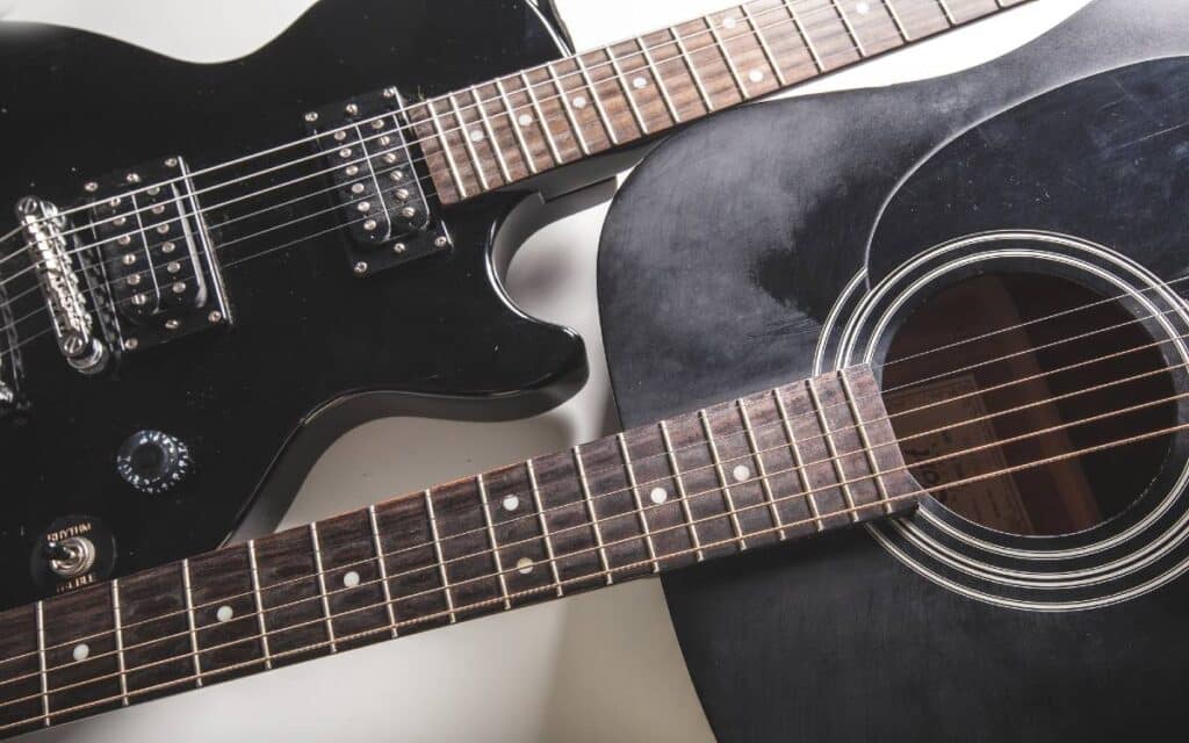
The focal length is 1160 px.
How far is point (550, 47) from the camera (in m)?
0.391
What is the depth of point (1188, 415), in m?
0.331
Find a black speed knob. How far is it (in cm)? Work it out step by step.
Location: (153, 461)
Opposite edges: (115, 460), (193, 462)
Size in the image = √((193 − 115)² + (462 − 460)²) = 78 px
Actual size ≈ 2.4 cm
Distance from the camera = focal length × actual size / size in the image = 1160 × 2.4 / 78 = 35.7 cm
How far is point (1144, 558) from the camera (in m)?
0.327
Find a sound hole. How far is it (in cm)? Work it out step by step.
Location: (1029, 402)
Opposite edges: (888, 350), (1167, 454)
Size in the image = √((1167 − 888)² + (454 − 350)²) = 298 px
Actual size ≈ 10.5 cm
Distance from the camera = focal length × actual size / size in the image = 1160 × 10.5 / 298 = 40.9 cm
